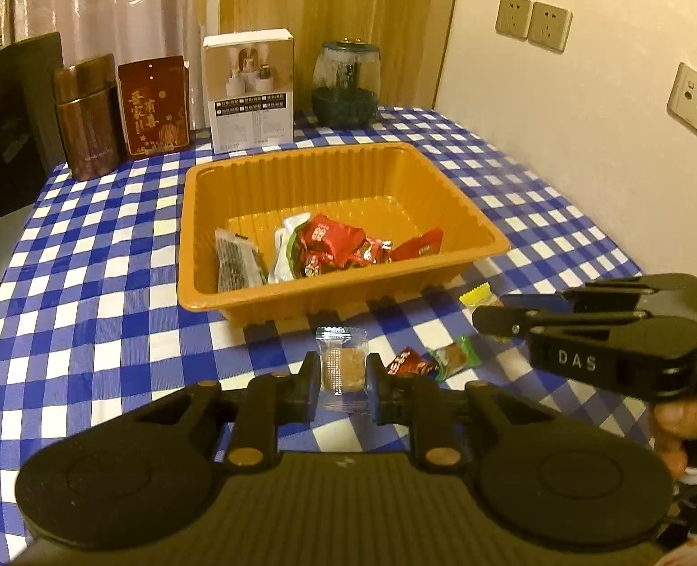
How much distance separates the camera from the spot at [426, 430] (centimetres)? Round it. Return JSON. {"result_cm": 7}
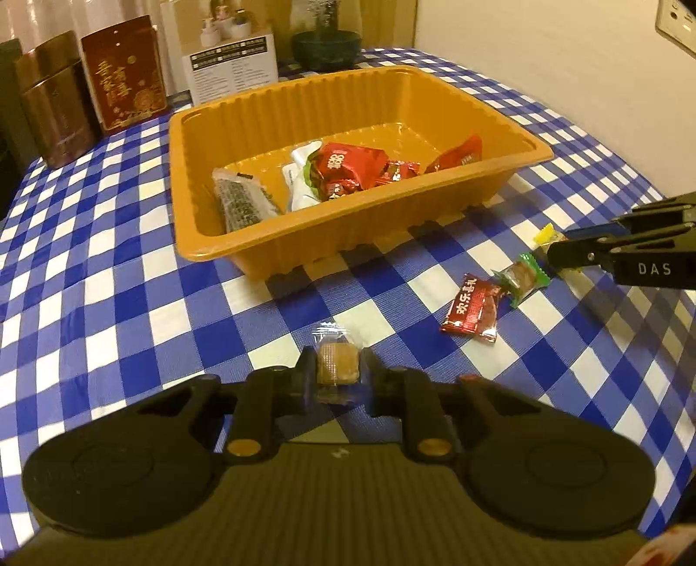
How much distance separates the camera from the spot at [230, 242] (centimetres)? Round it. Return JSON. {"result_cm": 14}
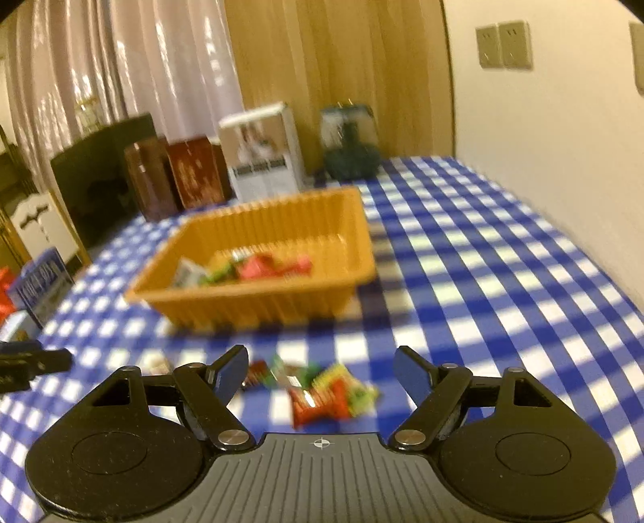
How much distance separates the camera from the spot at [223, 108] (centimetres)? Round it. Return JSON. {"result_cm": 132}
